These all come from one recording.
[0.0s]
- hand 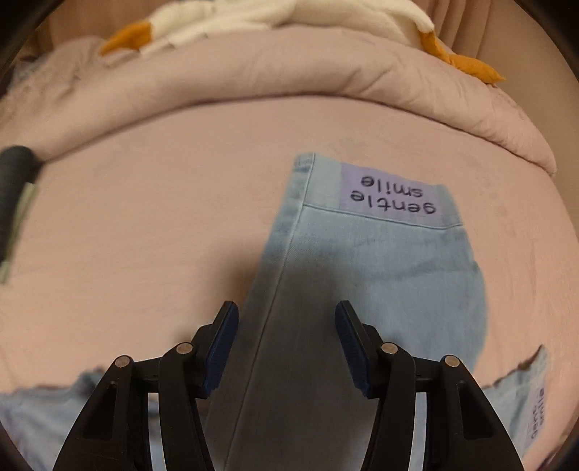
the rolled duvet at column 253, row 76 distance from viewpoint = 20.4cm.
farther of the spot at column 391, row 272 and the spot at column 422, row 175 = The spot at column 422, row 175.
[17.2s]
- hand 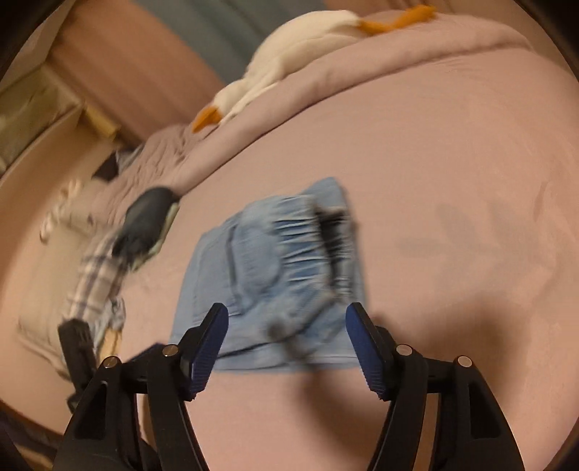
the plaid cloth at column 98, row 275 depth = 57.4cm.
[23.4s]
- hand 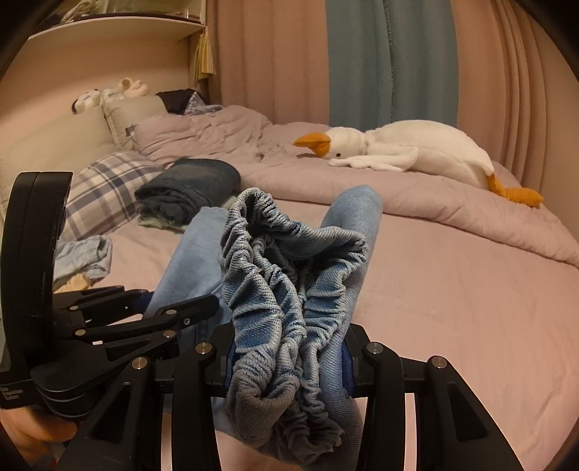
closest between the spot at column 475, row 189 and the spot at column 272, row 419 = The spot at column 272, row 419.
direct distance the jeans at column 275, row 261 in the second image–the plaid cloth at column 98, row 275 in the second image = 78.2cm.
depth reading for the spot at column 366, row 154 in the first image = 20.8cm.
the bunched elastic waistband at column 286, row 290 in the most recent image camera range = 9.1cm.
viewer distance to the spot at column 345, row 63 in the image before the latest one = 35.2cm.
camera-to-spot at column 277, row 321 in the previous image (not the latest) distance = 15.3cm.
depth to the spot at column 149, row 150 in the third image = 67.4cm.
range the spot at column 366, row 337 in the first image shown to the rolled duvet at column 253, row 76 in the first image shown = 27.7cm.
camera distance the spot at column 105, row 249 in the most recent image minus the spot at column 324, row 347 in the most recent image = 30.4cm.
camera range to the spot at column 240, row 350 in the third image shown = 7.9cm.
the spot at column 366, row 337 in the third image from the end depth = 8.7cm.
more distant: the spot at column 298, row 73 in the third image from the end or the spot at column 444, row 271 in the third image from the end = The spot at column 298, row 73 in the third image from the end.
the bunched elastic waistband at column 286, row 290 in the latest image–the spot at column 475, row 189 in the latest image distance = 68.6cm.
